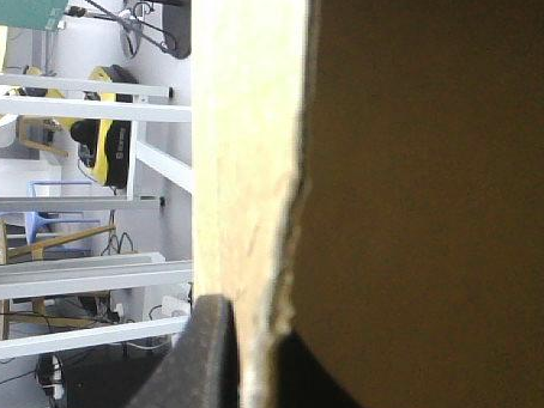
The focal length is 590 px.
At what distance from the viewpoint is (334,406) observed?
7.8 centimetres

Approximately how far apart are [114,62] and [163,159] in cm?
125.3

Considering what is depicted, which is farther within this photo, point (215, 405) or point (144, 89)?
point (144, 89)

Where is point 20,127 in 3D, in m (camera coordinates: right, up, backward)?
(-2.005, 0.613, -4.614)

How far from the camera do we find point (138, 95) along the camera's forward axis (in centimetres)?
274.4

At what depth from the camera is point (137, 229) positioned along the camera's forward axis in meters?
3.058

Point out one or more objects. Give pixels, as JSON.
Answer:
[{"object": "box", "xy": [453, 159]}]

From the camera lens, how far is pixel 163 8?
273.4cm

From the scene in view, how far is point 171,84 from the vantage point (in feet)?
8.957

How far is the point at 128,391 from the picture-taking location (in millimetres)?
2015

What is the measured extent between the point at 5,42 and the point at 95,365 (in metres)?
1.712

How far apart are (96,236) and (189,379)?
3.623 metres

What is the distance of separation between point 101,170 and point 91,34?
118.5cm

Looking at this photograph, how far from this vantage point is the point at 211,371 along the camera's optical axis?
0.086 meters

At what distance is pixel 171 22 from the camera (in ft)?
8.741

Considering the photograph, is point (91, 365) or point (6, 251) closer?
point (91, 365)

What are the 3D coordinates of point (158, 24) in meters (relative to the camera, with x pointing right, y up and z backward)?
(-0.544, 0.866, -2.792)

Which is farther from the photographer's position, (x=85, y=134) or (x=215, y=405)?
(x=85, y=134)
